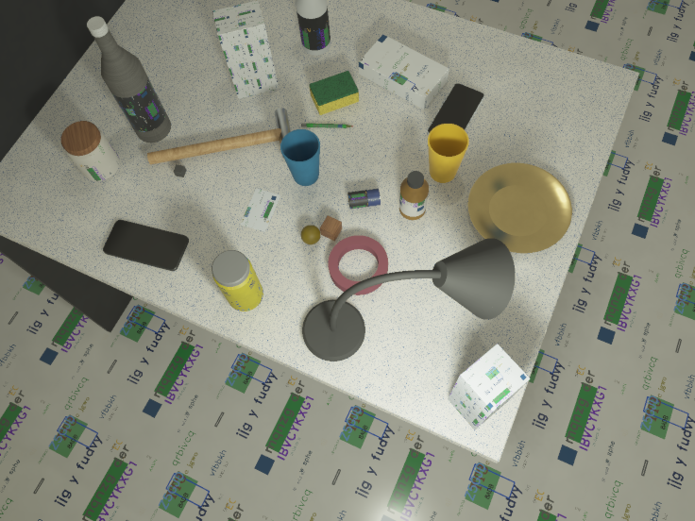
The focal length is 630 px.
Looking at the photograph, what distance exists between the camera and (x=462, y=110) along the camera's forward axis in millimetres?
1316

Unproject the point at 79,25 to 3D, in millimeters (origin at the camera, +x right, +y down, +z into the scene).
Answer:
(-591, -520, 1389)

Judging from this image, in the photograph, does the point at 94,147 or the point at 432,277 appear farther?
the point at 94,147

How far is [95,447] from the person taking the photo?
187.1 centimetres

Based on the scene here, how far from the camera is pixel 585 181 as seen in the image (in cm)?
124.6

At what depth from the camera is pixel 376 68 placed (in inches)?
52.34

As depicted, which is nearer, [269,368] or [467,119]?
[467,119]

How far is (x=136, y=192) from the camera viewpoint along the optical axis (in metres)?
1.283

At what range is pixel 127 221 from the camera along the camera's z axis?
1.248m

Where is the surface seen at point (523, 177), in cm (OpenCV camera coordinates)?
(34.7, -16.3, 124.4)

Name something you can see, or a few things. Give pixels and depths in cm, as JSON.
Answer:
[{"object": "phone", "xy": [458, 107], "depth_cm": 132.0}, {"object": "sponge", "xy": [334, 92], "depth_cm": 131.2}, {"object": "battery", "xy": [364, 198], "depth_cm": 121.8}]

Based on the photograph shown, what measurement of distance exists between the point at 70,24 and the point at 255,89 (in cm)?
42.9

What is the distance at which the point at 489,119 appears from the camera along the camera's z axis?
51.75 inches

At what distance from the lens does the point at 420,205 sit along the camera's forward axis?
3.867 feet

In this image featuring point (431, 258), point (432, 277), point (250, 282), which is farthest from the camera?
point (431, 258)

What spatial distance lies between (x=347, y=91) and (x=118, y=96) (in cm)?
45.3

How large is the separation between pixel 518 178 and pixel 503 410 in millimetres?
455

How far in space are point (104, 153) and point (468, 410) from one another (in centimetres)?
84.3
